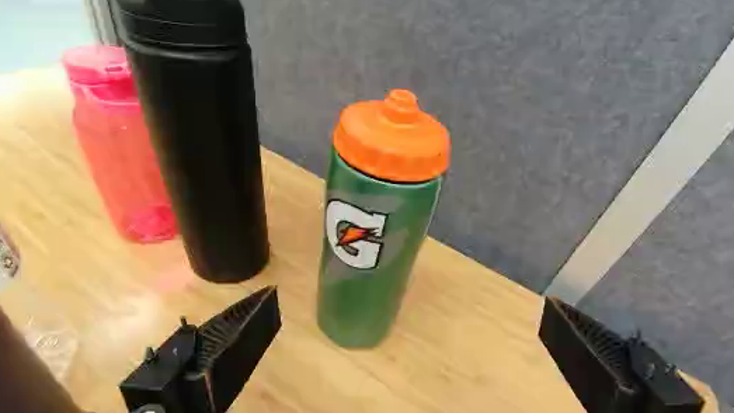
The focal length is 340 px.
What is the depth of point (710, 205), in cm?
30.2
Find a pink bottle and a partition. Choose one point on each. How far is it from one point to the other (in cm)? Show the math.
Pink bottle: pixel (122, 149), depth ~ 26.9 cm
Partition: pixel (480, 44), depth ~ 32.7 cm
Difference in the image plane ~ 32.3 cm
Depth difference = 32.7 - 26.9 = 5.8 cm
Total distance = sqrt(difference in the image plane**2 + depth difference**2) = sqrt(32.3**2 + 5.8**2) = 32.8 cm
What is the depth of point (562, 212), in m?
0.37
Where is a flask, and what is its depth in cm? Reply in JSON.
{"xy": [201, 143], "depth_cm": 22.9}
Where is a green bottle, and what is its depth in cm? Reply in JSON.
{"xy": [378, 243], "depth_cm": 21.2}
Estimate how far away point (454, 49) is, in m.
0.34
